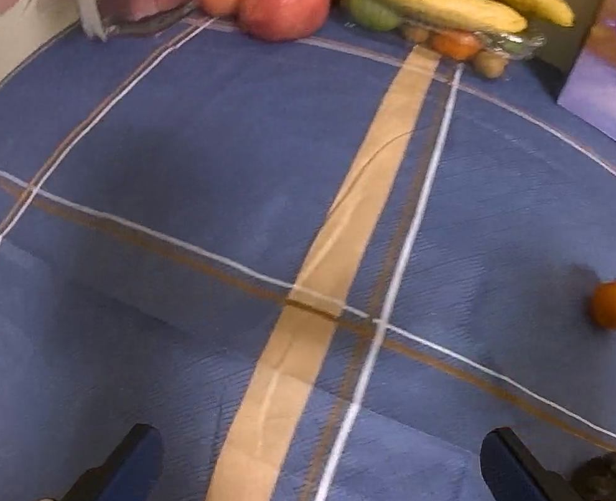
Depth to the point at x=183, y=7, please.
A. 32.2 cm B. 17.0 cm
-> A. 32.2 cm
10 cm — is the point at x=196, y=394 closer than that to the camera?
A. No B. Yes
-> A. No
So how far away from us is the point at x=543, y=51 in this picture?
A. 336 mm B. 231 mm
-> A. 336 mm
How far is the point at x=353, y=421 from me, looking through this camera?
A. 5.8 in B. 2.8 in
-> A. 5.8 in
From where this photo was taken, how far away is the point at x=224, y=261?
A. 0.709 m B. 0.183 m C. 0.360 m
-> B. 0.183 m
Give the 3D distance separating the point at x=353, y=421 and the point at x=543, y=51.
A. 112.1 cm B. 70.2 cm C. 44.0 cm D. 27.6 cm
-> C. 44.0 cm
